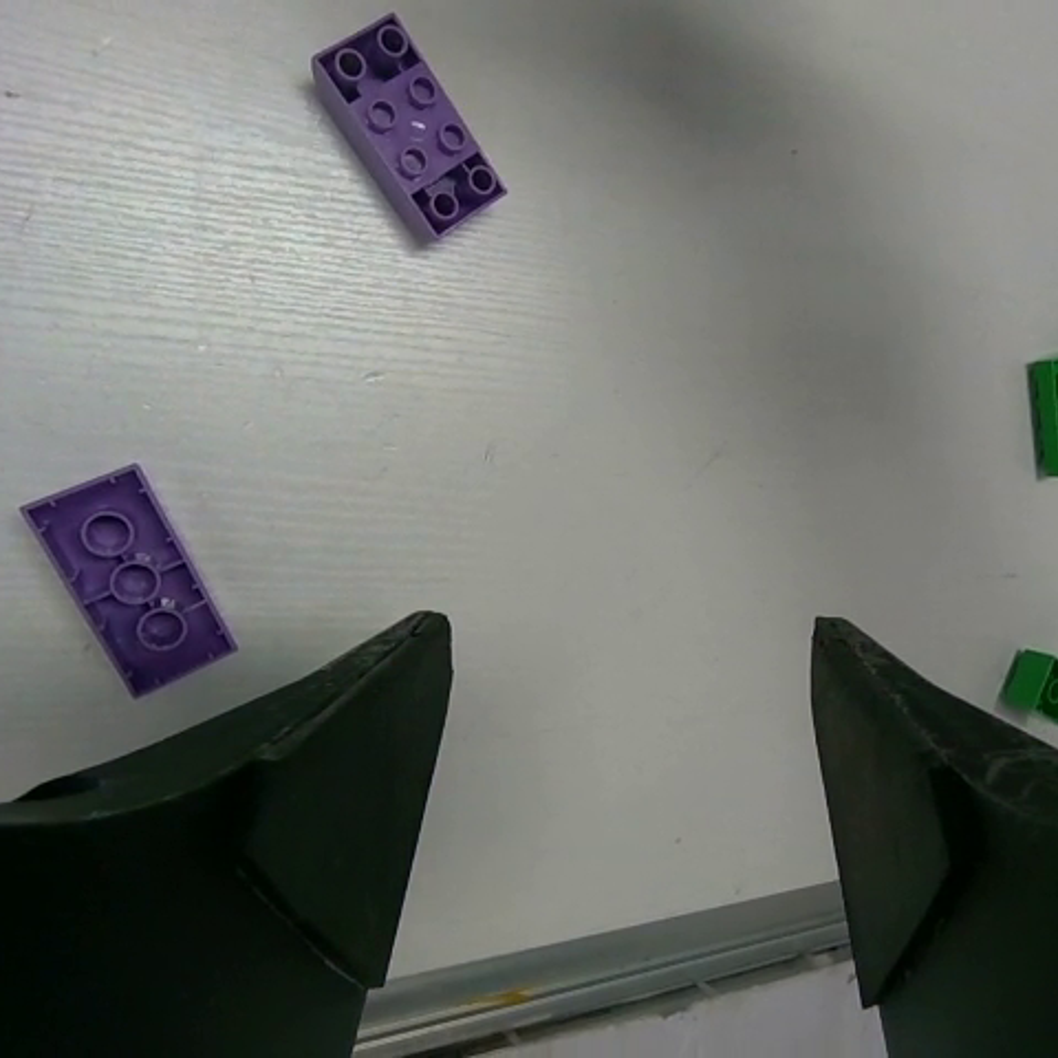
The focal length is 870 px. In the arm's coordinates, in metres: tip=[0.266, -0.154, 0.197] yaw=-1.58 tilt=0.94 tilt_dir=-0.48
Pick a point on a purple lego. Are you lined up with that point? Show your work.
Purple lego: pixel (104, 530)
Going straight down, the gripper lands at: (374, 549)
Offset right in the image ≈ -0.081 m
Offset up in the image ≈ 0.010 m
Image right, in the arm's axes = (cos(yaw), sin(yaw)) = (cos(-1.58), sin(-1.58)) = (-0.009, -1.000)
Image up, in the arm's axes = (-sin(yaw), cos(yaw)) = (1.000, -0.009)
Move = offset right × image right + offset up × image up = -0.081 × (-0.009, -1.000) + 0.010 × (1.000, -0.009) = (0.011, 0.081) m
Target = tip + move = (0.266, -0.154) + (0.011, 0.081) = (0.277, -0.073) m
Distance to move = √(0.011² + 0.081²) = 0.082 m
Lined up (within 0.02 m)? 0.082 ≥ 0.02, so no
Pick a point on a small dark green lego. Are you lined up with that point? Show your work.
Small dark green lego: pixel (1043, 684)
Going straight down, the gripper lands at: (374, 549)
Offset right in the image ≈ 0.344 m
Offset up in the image ≈ -0.089 m
Image right, in the arm's axes = (cos(yaw), sin(yaw)) = (cos(-1.58), sin(-1.58)) = (-0.009, -1.000)
Image up, in the arm's axes = (-sin(yaw), cos(yaw)) = (1.000, -0.009)
Move = offset right × image right + offset up × image up = 0.344 × (-0.009, -1.000) + (-0.089) × (1.000, -0.009) = (-0.092, -0.343) m
Target = tip + move = (0.266, -0.154) + (-0.092, -0.343) = (0.174, -0.497) m
Distance to move = √((-0.092)² + (-0.343)²) = 0.355 m
Lined up (within 0.02 m)? 0.355 ≥ 0.02, so no
